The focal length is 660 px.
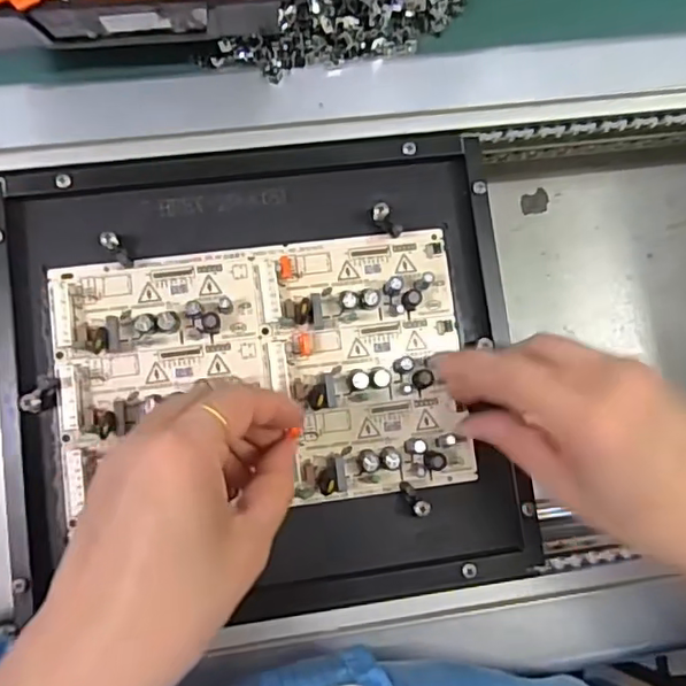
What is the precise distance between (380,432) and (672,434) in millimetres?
142

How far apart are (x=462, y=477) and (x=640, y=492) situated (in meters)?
0.107

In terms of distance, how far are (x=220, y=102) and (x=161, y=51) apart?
4.1 centimetres

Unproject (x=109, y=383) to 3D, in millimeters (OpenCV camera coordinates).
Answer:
(-120, 20, 341)

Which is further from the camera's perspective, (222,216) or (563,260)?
(563,260)

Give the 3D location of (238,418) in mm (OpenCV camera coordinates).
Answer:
(-41, 29, 257)

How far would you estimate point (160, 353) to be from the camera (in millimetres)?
344

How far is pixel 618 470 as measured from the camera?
10.29 inches

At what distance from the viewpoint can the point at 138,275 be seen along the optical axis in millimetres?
346

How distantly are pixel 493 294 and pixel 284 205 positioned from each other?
12.3 centimetres

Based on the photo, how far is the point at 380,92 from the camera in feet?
1.176

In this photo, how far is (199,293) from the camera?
34.7cm

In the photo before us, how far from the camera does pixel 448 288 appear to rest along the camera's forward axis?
14.14 inches

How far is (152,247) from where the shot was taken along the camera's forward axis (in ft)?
1.147

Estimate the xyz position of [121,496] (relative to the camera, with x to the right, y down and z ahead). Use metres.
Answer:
(-0.077, 0.053, 0.231)

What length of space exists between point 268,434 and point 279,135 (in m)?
0.164

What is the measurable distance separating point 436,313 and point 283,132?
12.9 centimetres

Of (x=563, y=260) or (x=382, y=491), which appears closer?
(x=382, y=491)

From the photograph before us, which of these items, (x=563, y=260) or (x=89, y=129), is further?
(x=563, y=260)

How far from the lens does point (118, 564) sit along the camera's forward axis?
0.224m

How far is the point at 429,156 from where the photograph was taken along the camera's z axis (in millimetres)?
356
